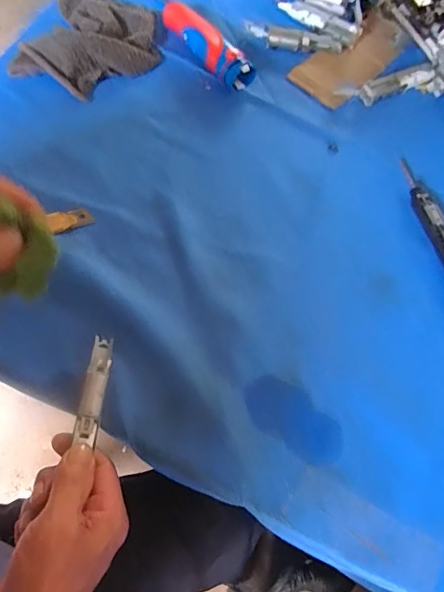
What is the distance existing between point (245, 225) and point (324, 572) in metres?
0.668

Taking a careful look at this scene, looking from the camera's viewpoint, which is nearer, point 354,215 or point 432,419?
point 432,419

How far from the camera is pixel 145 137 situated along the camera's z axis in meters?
0.462

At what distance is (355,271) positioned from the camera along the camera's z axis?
1.388 ft

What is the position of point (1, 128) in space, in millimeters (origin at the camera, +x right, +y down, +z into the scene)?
(-216, -161, 450)

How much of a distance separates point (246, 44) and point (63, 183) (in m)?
0.272

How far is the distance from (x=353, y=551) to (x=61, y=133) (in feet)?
1.478

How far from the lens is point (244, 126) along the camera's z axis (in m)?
0.480

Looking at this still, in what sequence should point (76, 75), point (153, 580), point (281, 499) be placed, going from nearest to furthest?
point (281, 499) → point (153, 580) → point (76, 75)

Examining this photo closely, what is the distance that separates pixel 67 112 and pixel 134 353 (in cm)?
26.5

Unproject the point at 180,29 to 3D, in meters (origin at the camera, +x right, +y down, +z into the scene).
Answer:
(-0.045, -0.277, 0.508)

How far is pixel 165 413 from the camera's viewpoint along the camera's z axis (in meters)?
0.340

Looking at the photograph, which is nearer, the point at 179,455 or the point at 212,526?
the point at 179,455

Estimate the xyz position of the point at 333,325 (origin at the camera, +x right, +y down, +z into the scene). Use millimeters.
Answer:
(97, 28, 398)

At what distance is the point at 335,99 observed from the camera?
51.2 centimetres

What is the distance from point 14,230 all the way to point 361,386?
0.287 meters

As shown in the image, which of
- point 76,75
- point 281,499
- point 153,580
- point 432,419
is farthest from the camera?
point 76,75

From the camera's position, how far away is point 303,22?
55.0cm

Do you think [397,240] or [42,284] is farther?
[397,240]

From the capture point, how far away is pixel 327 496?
1.068ft

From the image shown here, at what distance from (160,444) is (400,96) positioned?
0.437 m

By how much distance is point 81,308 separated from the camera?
38.3 centimetres

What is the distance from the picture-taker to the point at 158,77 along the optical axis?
0.504 meters
